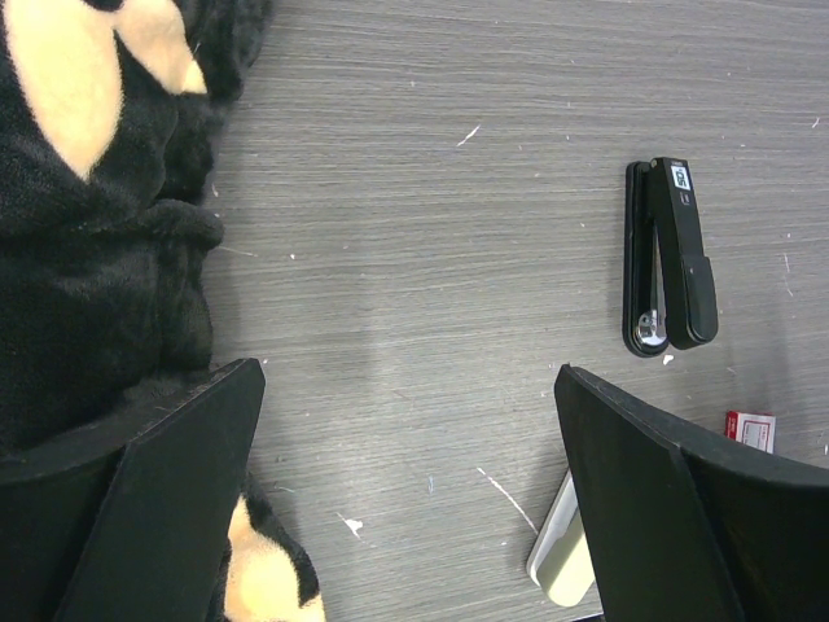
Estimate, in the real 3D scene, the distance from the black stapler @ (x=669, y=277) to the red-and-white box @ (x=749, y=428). approx. 170 mm
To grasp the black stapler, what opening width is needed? approx. 59 mm
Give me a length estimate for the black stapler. approx. 140 mm
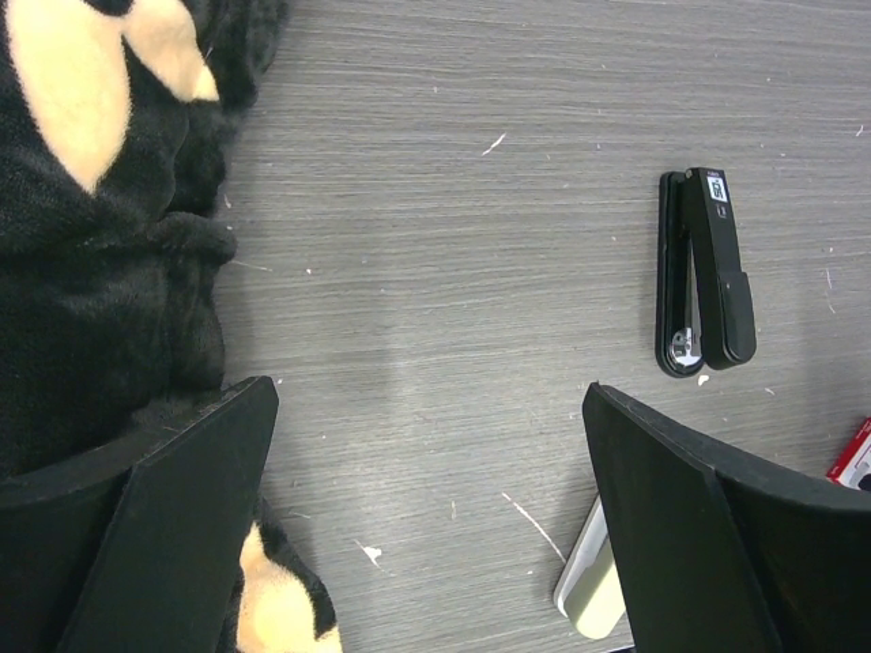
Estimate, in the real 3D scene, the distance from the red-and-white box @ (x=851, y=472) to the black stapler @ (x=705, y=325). approx. 210 mm
